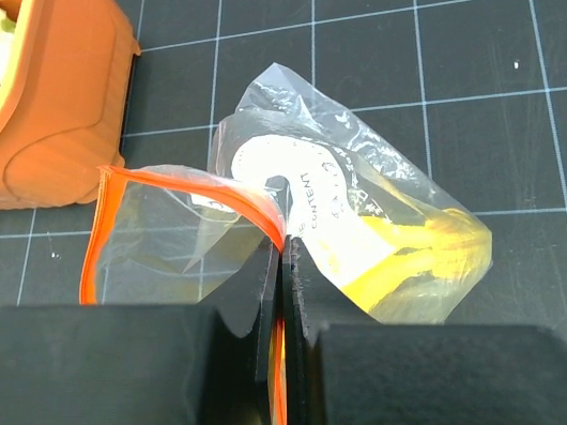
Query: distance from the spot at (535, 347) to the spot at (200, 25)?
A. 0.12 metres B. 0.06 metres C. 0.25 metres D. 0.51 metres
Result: D.
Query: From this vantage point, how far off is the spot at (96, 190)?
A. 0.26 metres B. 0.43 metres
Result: B.
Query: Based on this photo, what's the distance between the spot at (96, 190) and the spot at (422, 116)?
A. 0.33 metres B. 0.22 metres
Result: A.
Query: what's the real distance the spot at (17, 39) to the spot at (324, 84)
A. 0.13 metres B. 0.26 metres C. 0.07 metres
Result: B.
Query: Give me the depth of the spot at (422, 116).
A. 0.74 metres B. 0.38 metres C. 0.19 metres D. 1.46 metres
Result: B.
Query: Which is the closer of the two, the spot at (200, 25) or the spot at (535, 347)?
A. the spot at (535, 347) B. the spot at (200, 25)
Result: A.
